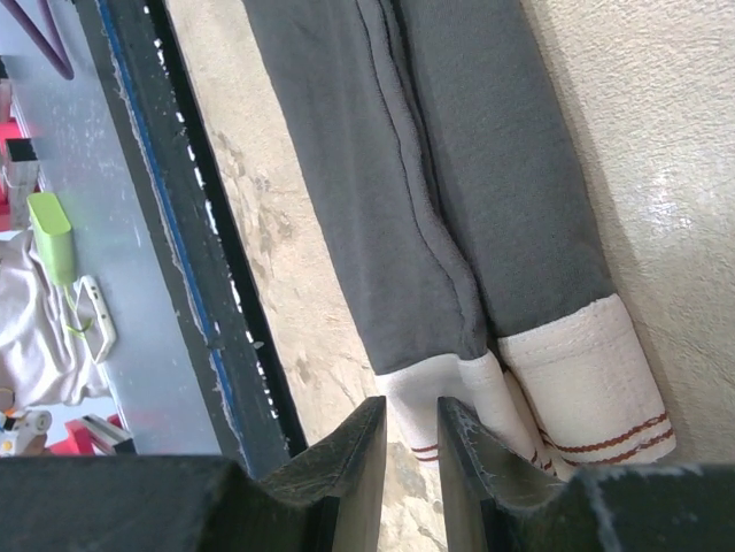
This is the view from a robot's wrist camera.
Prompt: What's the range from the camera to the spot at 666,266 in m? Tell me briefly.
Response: Roughly 0.099 m from the viewpoint.

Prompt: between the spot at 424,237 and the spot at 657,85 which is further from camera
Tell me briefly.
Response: The spot at 424,237, I'd say.

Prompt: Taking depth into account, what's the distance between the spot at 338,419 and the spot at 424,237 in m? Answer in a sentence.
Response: I'd say 0.131 m.

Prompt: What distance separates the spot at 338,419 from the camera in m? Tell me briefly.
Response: Depth: 0.237 m.

